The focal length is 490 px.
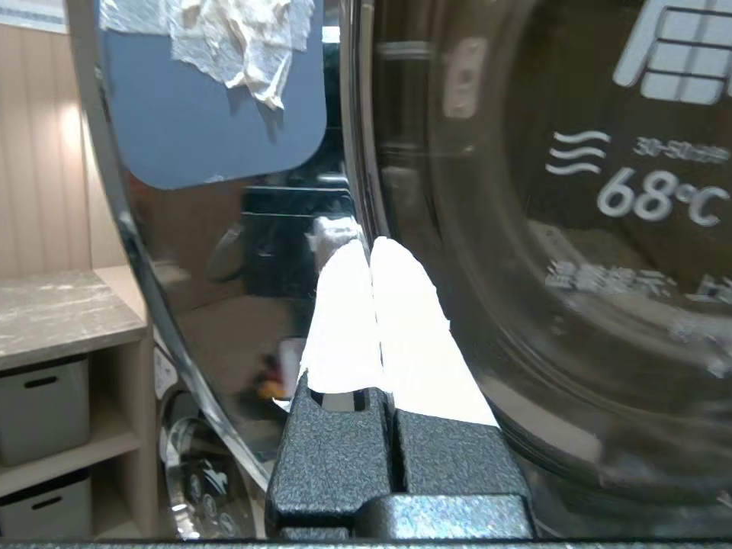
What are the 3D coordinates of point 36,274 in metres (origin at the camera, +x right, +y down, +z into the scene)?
(-1.073, -0.002, 1.506)

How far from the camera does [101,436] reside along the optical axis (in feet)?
4.837

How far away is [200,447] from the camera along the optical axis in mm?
1158

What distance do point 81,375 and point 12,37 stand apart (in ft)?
3.188

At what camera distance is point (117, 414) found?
157.4 centimetres

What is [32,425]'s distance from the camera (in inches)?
50.58

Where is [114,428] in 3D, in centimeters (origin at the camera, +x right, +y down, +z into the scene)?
(-81.1, 49.6, 151.2)

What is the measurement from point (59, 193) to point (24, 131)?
202mm

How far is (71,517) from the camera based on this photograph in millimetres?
1460

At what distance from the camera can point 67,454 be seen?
138.3 cm

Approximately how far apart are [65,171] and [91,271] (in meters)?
0.337

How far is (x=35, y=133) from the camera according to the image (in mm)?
1406

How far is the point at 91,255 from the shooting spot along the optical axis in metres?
1.608

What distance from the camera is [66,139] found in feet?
4.805

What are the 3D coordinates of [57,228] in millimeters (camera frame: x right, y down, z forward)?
(-1002, -150, 1509)
